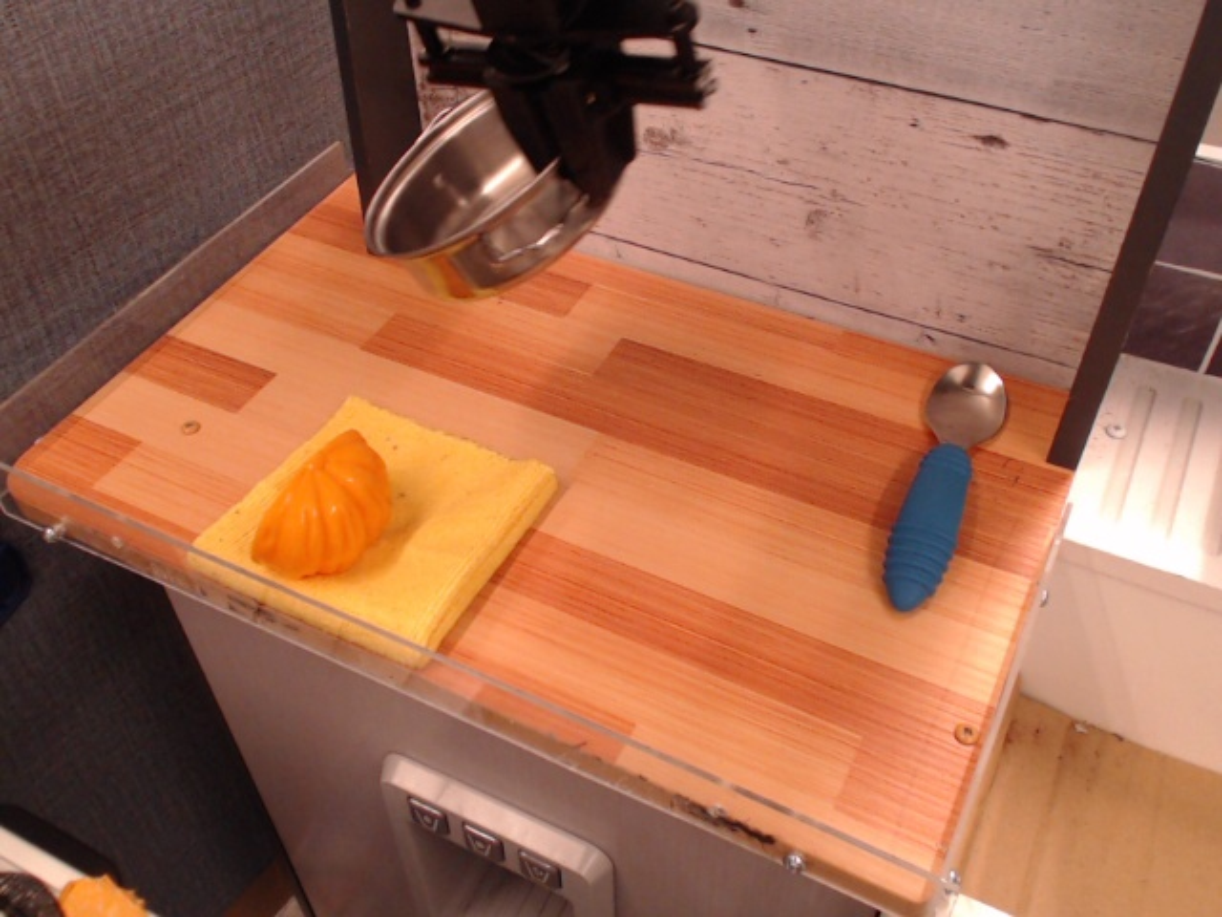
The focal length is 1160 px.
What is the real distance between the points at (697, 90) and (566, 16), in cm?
4.3
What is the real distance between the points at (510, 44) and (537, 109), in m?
0.029
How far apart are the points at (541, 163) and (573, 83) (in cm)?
4.2
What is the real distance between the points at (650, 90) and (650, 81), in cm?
0.4
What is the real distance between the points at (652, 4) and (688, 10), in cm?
1.2
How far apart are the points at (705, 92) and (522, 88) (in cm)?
5.7
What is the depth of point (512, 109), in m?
0.362
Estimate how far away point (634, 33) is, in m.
0.322
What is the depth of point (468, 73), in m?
0.372
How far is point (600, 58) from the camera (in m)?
0.342
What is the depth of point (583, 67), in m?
0.343
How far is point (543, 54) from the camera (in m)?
0.359
